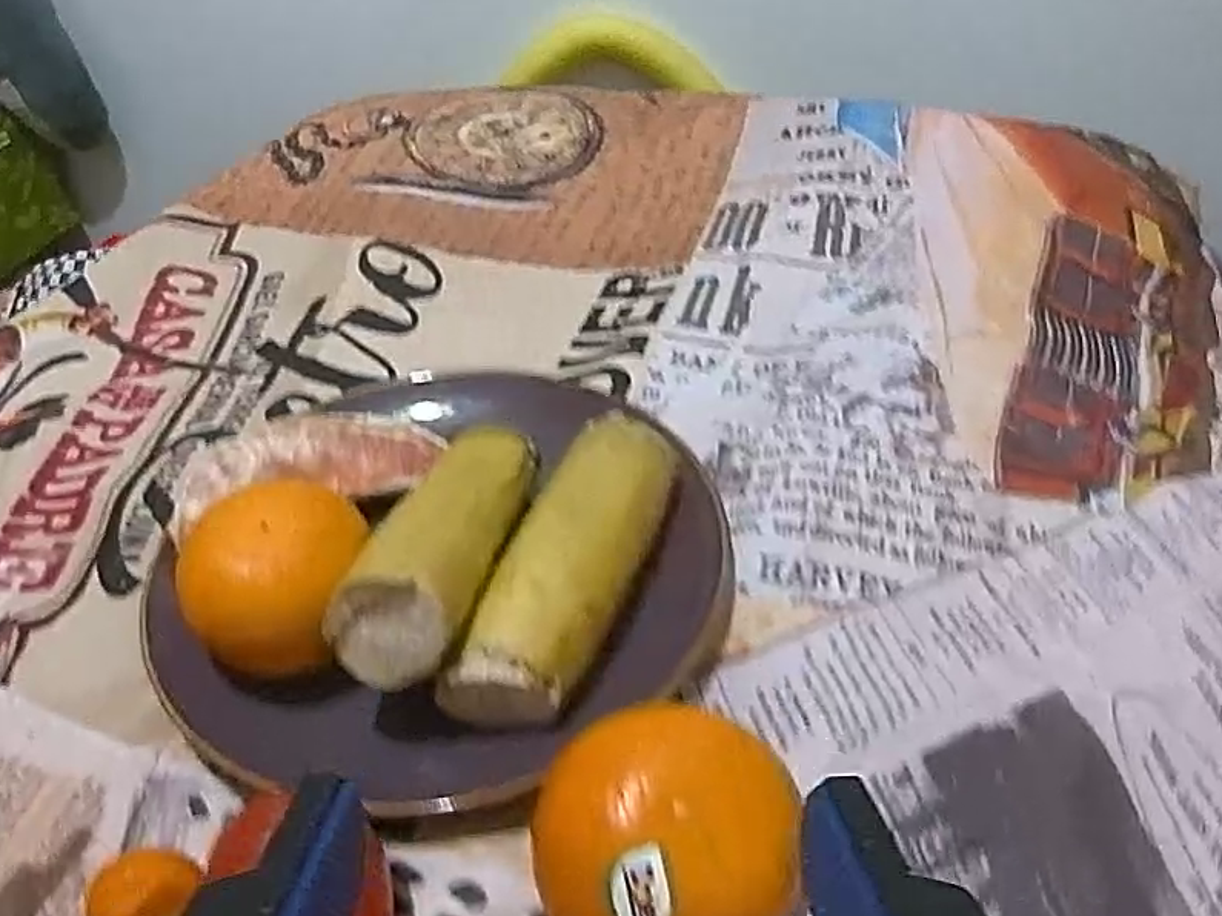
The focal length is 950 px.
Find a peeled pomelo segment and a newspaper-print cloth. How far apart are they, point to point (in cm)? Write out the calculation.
Peeled pomelo segment: at (352, 455), depth ≈ 32.8 cm
Newspaper-print cloth: at (975, 337), depth ≈ 37.5 cm
Difference across the image ≈ 25.7 cm
Depth difference = 37.5 − 32.8 = 4.7 cm
Distance = √(difference across the image² + depth difference²) = √(25.7² + 4.7²) = 26.1 cm
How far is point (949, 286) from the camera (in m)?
0.40
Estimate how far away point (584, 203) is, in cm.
52.9
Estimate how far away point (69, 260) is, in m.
0.87
